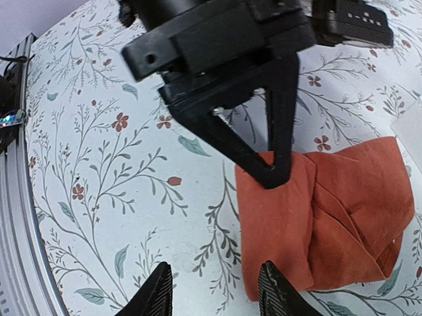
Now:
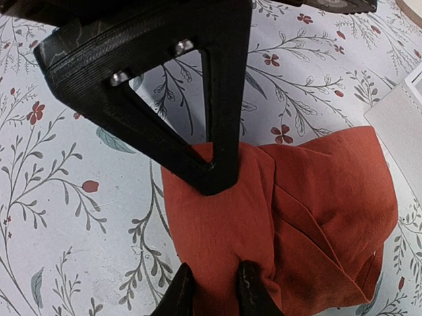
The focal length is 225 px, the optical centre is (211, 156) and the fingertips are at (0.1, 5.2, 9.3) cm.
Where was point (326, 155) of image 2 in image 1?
[355, 160]
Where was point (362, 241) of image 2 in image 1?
[382, 229]
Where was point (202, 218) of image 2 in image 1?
[263, 205]
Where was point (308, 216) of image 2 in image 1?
[340, 207]
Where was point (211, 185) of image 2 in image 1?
[271, 182]
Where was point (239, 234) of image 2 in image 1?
[288, 218]
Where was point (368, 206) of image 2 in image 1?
[388, 201]
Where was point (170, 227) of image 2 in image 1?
[239, 211]
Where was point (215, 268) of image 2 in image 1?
[268, 242]
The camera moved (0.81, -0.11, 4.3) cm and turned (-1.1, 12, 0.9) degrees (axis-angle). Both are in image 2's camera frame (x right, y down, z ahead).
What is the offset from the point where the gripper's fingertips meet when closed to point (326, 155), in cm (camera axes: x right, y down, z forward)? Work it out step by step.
Same point in image 1: (355, 160)
Lens distortion: too large to triangulate
Estimated depth ≈ 11.3 cm
Right of the camera ≈ 6.3 cm
Down from the camera ≈ -0.1 cm
Offset = (right, down, depth) − fingertips = (6.3, -0.1, 11.3) − (0.1, 5.2, 9.3) = (6.2, -5.3, 2.0) cm
Between the fingers? no
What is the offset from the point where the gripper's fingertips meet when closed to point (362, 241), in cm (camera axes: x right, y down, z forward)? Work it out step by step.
Same point in image 1: (382, 229)
Lens distortion: too large to triangulate
Estimated depth ≈ 10.1 cm
Right of the camera ≈ 8.5 cm
Down from the camera ≈ 4.8 cm
Offset = (right, down, depth) − fingertips = (8.5, 4.8, 10.1) − (0.1, 5.2, 9.3) = (8.4, -0.4, 0.8) cm
Between the fingers? no
